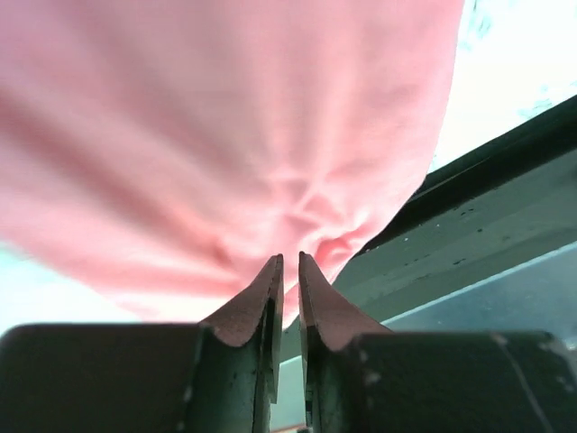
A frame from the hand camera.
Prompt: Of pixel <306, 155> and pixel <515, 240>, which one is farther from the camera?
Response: That would be pixel <515, 240>.

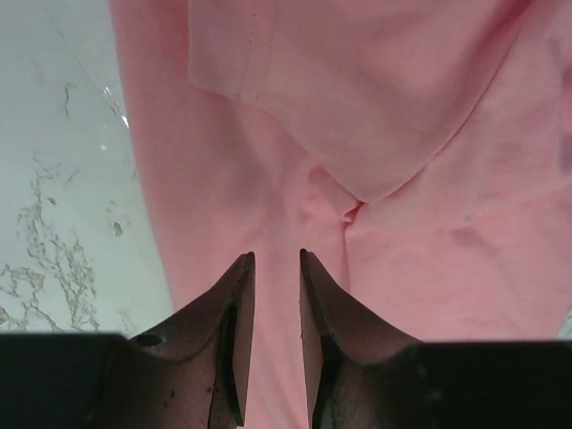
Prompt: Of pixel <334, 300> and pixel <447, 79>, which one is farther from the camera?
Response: That would be pixel <447, 79>.

